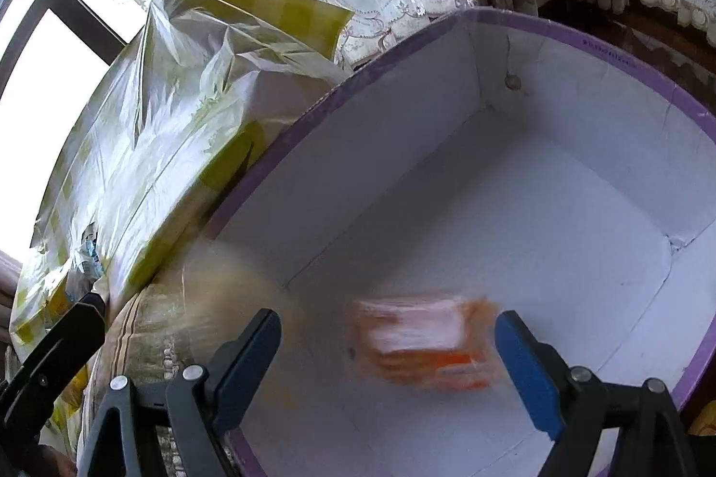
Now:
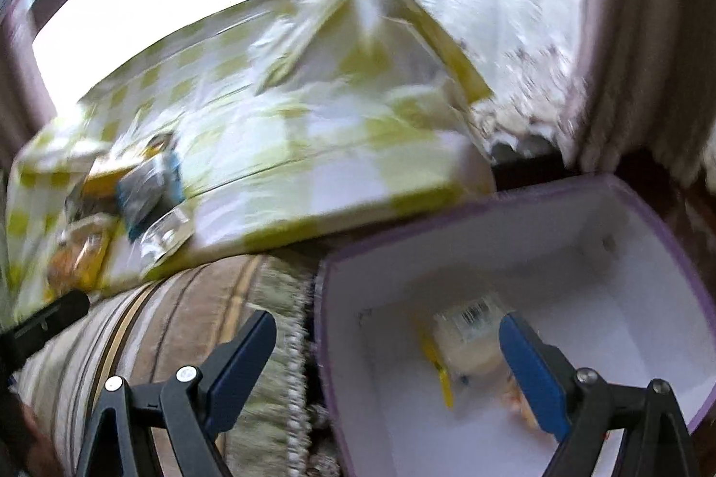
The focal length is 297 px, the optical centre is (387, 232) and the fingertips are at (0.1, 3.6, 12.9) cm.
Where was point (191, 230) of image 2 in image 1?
[108, 296]
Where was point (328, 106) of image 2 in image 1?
[170, 122]
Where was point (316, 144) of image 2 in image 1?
[162, 163]
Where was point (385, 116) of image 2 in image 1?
[203, 101]
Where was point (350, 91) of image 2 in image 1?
[180, 98]
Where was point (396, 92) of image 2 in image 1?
[204, 74]
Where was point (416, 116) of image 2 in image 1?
[219, 83]
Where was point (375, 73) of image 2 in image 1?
[188, 69]
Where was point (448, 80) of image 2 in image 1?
[233, 34]
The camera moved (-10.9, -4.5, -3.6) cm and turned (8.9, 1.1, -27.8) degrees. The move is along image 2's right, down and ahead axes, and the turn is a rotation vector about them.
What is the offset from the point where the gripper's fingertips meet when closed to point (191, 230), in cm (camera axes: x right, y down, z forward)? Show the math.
Same point in image 1: (108, 296)
Lens distortion: too large to triangulate
Depth ≈ 21.6 cm
Right of the camera ≈ -17.0 cm
Down from the camera ≈ -0.1 cm
From the fingertips = (right, down, depth) - fingertips = (-17.0, -0.1, 21.6) - (0.1, 3.6, 12.9) = (-17.1, -3.7, 8.7) cm
Between the fingers? no
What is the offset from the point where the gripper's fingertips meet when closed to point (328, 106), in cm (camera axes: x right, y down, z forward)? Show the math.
Same point in image 1: (170, 122)
Lens distortion: too large to triangulate
Depth ≈ 31.0 cm
Right of the camera ≈ -6.8 cm
Down from the camera ≈ -14.3 cm
From the fingertips = (right, down, depth) - fingertips = (-6.8, -14.3, 31.0) - (0.1, 3.6, 12.9) = (-6.9, -17.9, 18.1) cm
Between the fingers? no
